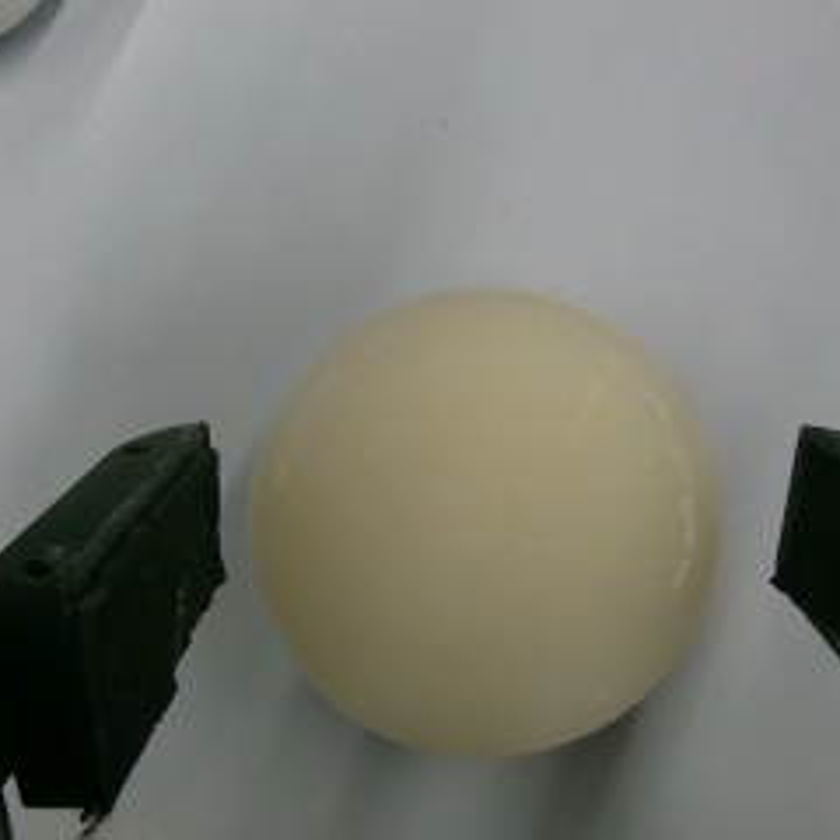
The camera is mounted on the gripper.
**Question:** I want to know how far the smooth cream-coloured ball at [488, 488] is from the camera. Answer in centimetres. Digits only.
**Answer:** 9.9

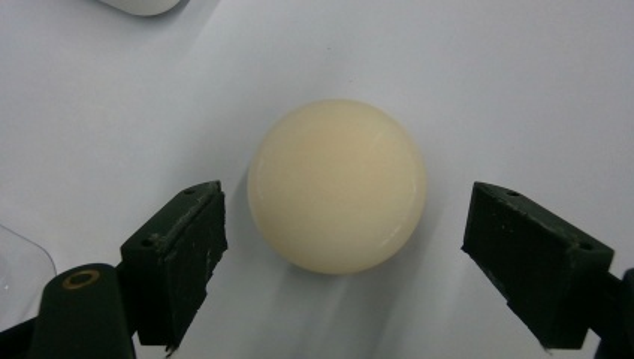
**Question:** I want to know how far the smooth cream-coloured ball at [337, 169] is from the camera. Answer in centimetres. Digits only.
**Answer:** 11.3

